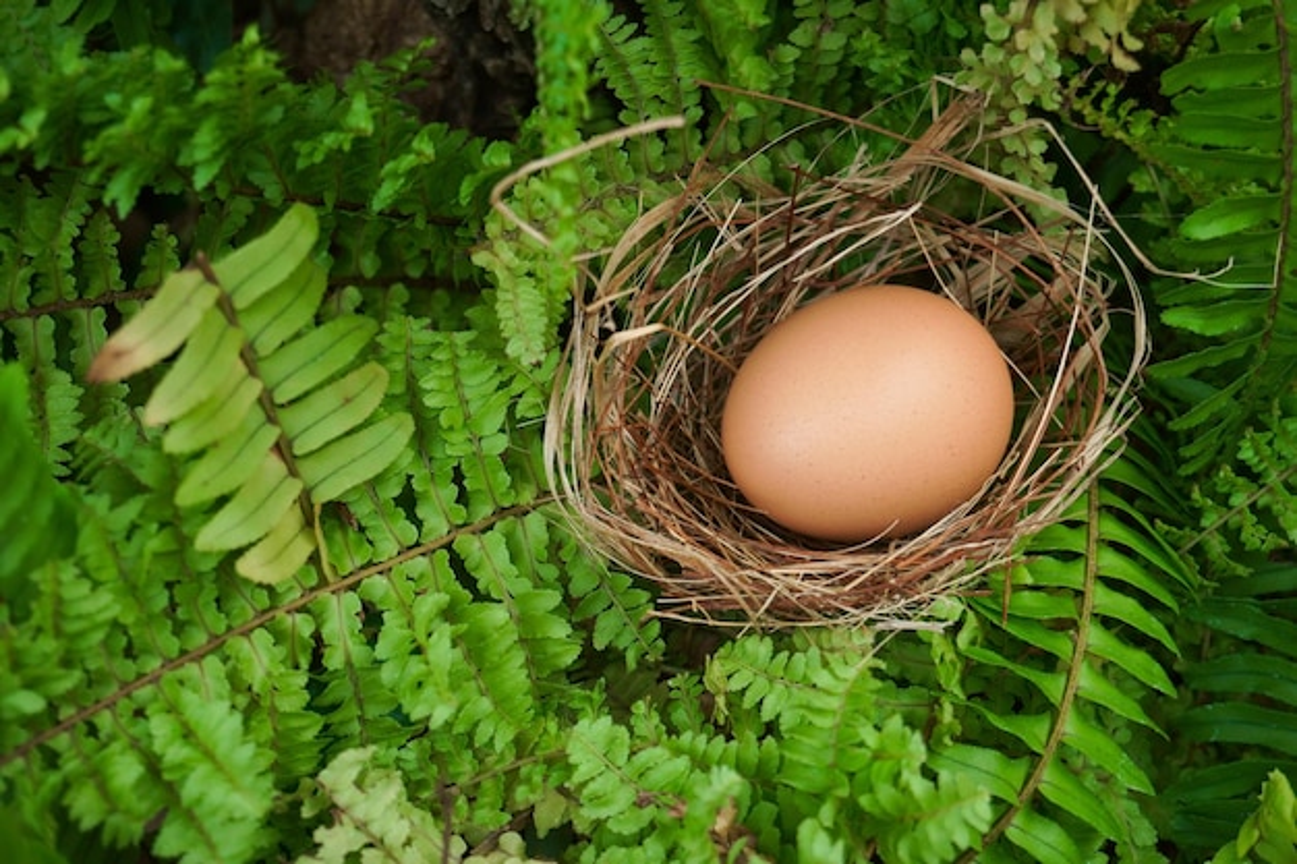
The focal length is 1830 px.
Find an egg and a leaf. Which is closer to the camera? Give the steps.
Egg: pixel (869, 415), depth ≈ 36.1 cm
Leaf: pixel (156, 328), depth ≈ 31.4 cm
Compare the depths: 31.4 < 36.1
Closer to the camera: leaf
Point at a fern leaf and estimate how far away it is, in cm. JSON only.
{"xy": [228, 392], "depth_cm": 32.7}
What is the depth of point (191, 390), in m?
0.320
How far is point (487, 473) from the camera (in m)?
0.366
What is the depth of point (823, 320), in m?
0.372
